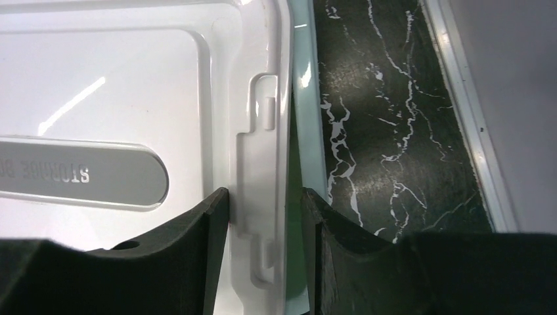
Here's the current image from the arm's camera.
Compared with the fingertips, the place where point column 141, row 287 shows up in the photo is lower.
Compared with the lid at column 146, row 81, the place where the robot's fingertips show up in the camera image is lower.
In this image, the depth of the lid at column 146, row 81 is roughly 156 mm.
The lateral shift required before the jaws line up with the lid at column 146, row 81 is 65 mm to the left.
